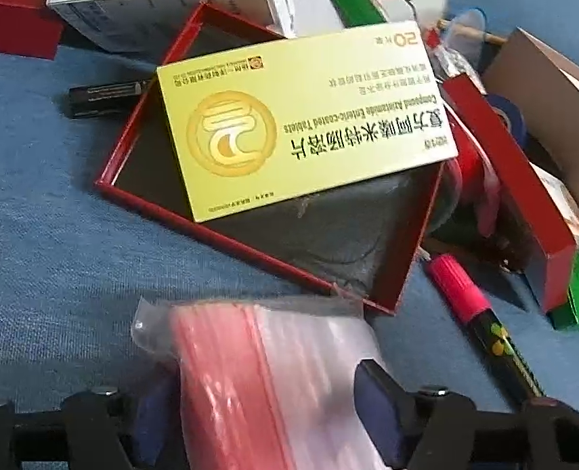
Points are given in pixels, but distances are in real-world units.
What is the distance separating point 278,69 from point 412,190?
0.263ft

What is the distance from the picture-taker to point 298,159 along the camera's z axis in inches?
8.03

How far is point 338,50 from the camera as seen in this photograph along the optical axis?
0.673 ft

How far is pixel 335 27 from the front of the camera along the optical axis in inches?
11.91

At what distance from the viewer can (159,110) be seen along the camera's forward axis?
0.21 meters

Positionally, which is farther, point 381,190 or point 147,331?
point 381,190

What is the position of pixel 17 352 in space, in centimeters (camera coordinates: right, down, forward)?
(-8.8, 3.8, 14.3)

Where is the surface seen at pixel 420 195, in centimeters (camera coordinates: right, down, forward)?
(5.9, -1.8, 22.4)

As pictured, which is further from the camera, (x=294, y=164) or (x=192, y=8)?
(x=192, y=8)

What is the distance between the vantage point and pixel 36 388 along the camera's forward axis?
138 mm

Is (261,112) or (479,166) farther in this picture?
(479,166)

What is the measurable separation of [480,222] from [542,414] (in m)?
0.24

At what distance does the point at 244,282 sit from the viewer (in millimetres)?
209

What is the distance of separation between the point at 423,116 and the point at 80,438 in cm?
18.5

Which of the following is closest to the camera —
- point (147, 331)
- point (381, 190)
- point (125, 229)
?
point (147, 331)

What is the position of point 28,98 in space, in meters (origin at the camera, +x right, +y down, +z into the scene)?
(-0.132, -0.070, 0.226)

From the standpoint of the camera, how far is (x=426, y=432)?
8.5 centimetres

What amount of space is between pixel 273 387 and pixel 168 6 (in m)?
0.19

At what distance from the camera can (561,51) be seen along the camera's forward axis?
1.726ft

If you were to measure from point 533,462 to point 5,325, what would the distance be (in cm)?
15.5

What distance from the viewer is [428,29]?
0.47 meters

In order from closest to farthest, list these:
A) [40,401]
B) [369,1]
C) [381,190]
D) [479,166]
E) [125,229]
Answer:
[40,401] → [125,229] → [381,190] → [479,166] → [369,1]

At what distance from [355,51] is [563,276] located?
0.17m
